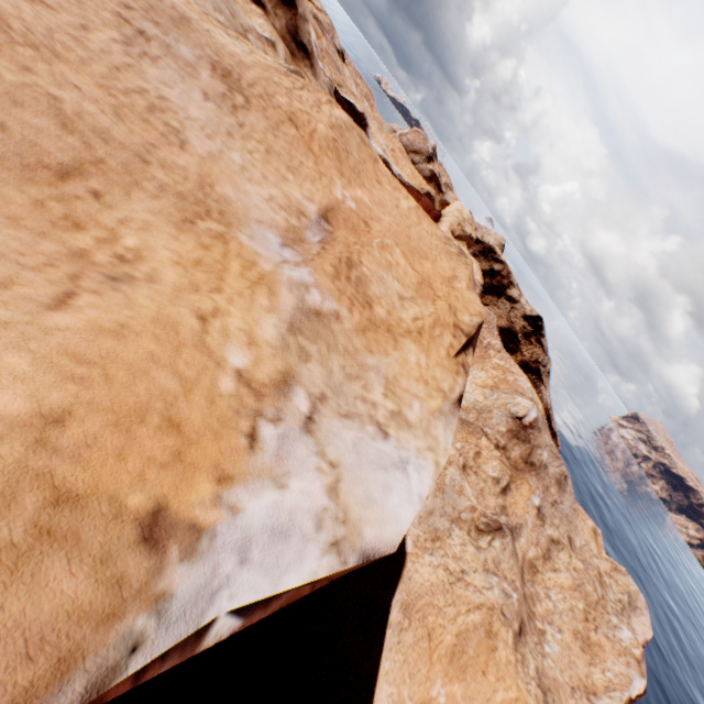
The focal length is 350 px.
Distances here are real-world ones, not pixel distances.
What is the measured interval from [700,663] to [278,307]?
90219mm

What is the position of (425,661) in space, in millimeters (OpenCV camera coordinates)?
(2474, 10474, 11906)

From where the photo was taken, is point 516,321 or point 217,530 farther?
point 516,321

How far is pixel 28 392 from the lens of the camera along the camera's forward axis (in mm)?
1983

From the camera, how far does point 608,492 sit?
7212 cm

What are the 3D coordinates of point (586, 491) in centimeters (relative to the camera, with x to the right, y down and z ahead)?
(3916, 2320, 5869)

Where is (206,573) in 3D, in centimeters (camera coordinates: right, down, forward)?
(-103, 156, 248)

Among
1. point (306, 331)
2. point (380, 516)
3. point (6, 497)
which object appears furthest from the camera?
point (306, 331)

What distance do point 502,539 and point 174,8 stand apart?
21211mm

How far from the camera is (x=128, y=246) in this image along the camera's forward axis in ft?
11.7

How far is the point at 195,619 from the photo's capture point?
2.30m

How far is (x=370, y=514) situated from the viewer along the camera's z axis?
3740mm

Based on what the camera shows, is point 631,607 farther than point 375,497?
Yes

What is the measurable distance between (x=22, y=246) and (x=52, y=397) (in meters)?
1.50

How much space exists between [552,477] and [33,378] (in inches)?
1026

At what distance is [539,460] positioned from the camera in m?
21.5

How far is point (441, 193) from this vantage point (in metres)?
50.0

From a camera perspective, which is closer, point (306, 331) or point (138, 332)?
point (138, 332)

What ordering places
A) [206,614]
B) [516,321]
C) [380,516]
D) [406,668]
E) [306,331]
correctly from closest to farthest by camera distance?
[206,614]
[380,516]
[306,331]
[406,668]
[516,321]

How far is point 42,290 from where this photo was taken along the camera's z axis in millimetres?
2502

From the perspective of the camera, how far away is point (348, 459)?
13.1 feet

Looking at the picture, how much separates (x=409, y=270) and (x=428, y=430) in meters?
3.71

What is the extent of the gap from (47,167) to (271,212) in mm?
2603
